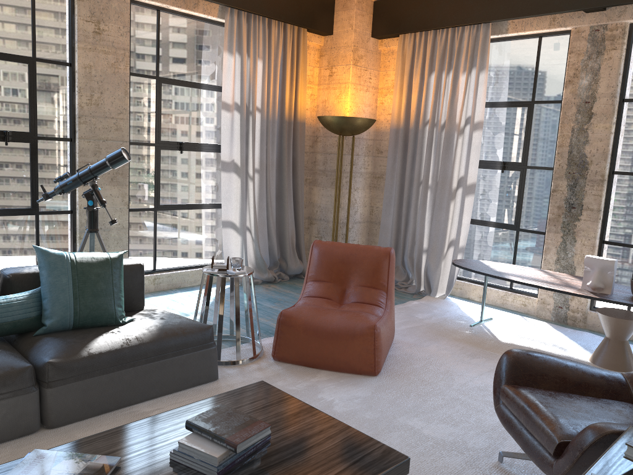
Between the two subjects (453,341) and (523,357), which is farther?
(453,341)

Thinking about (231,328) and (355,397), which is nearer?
(355,397)

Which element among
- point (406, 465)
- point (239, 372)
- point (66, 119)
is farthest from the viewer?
point (66, 119)

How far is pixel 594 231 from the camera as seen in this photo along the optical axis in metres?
4.92

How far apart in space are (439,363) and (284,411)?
1837mm

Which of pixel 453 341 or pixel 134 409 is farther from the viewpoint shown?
pixel 453 341

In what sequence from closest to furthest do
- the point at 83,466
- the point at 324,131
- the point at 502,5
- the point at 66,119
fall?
1. the point at 83,466
2. the point at 66,119
3. the point at 502,5
4. the point at 324,131

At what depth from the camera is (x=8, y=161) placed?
174 inches

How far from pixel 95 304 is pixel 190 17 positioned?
334cm

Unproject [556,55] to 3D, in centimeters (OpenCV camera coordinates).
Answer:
(225, -170, 515)

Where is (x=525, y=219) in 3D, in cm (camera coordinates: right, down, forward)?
(208, -18, 546)

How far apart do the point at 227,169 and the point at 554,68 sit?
3.33 m

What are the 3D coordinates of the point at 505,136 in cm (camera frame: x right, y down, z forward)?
(192, -102, 555)

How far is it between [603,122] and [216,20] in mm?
3771

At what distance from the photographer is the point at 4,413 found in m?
2.58

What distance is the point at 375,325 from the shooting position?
3.63m

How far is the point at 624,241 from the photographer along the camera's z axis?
191 inches

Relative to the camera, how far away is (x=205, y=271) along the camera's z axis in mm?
3684

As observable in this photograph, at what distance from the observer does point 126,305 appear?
139 inches

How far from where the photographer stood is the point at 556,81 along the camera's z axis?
5162mm

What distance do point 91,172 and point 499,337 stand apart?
355cm

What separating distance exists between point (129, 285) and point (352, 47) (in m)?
3.93

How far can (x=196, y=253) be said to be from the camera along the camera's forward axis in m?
5.79
